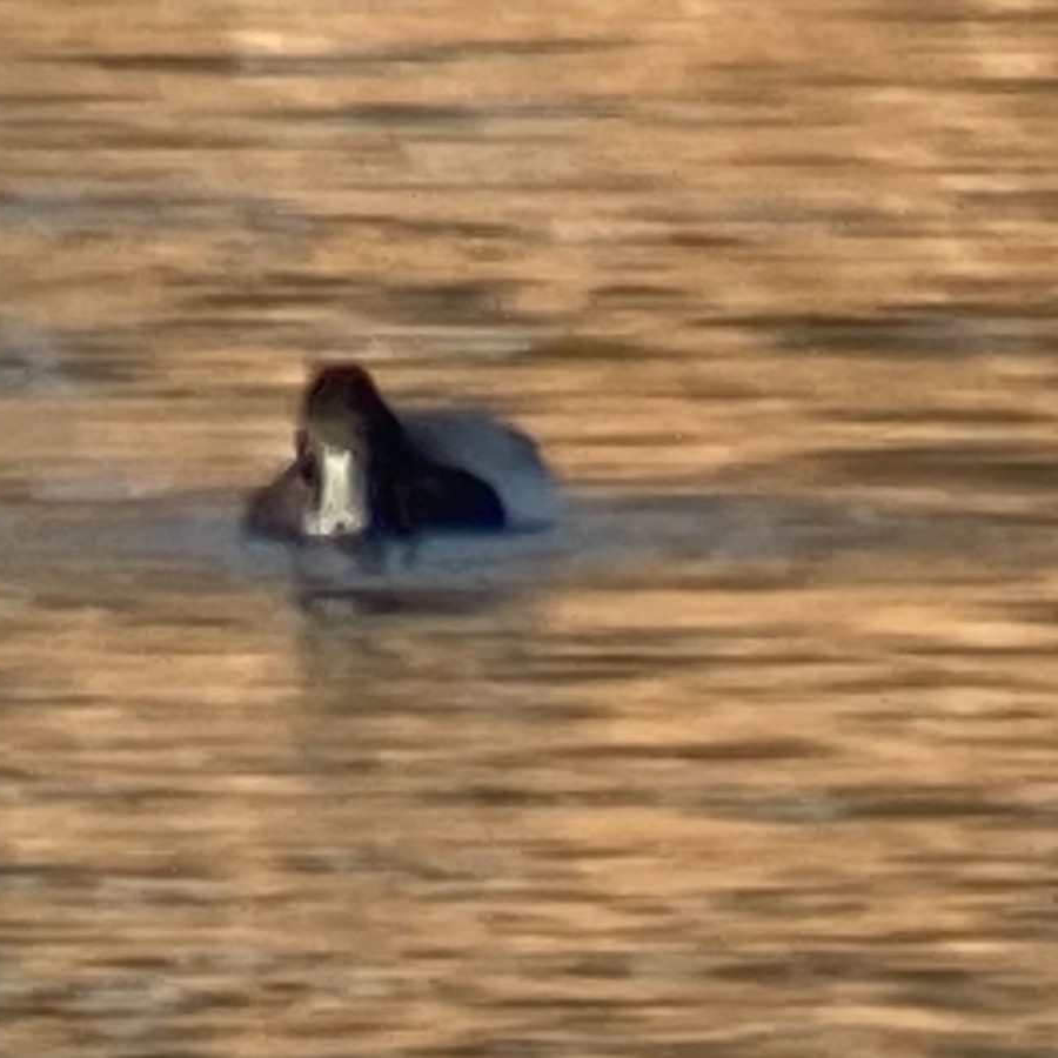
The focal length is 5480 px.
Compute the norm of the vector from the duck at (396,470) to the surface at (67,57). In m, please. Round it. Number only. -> 0.3
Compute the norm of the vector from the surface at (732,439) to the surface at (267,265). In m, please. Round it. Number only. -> 0.3
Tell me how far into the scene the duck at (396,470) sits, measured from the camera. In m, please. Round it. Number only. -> 2.9
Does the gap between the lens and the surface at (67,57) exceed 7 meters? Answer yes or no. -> No
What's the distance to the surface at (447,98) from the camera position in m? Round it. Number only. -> 3.1
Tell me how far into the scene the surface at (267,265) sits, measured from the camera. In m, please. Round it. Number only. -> 3.0
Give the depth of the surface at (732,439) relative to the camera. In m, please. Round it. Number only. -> 3.0
